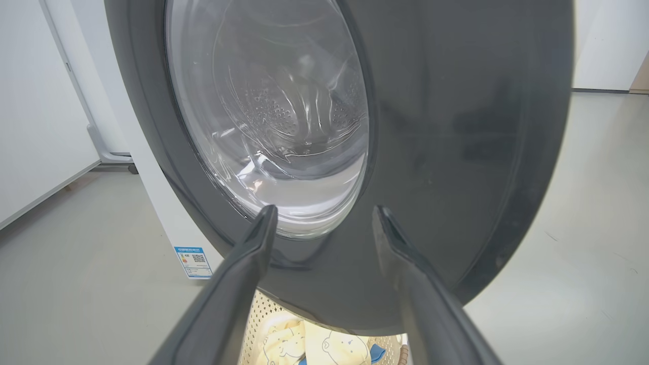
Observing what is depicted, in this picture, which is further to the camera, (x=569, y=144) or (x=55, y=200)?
(x=569, y=144)

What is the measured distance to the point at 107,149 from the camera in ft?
3.64

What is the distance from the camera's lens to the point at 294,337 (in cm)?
42.6

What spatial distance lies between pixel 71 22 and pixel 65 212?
27.17 inches

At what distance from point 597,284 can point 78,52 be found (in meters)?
1.82

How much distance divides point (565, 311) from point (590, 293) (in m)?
0.11

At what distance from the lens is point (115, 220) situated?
32.87 inches

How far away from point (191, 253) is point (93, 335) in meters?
0.27

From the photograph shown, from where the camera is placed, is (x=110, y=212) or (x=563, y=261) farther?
(x=110, y=212)

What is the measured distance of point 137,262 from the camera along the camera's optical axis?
2.231ft

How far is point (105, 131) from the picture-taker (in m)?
1.07

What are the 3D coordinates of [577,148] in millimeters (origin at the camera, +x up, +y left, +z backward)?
(146, -1378, -1299)

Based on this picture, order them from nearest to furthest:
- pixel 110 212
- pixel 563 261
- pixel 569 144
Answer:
pixel 563 261
pixel 110 212
pixel 569 144

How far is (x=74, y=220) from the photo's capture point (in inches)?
33.16

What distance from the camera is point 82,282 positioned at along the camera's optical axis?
2.040 ft

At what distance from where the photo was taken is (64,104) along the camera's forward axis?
36.13 inches

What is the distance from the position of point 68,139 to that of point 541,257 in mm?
1677

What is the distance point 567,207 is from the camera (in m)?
0.87

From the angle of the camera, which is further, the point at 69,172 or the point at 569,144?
the point at 569,144

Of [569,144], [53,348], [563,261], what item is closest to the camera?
[53,348]

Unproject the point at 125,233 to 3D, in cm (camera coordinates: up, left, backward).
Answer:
(-18.5, 63.2, -78.1)

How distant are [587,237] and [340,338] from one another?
2.824ft

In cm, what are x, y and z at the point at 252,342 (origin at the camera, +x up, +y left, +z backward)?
(-30.1, 12.8, -44.2)
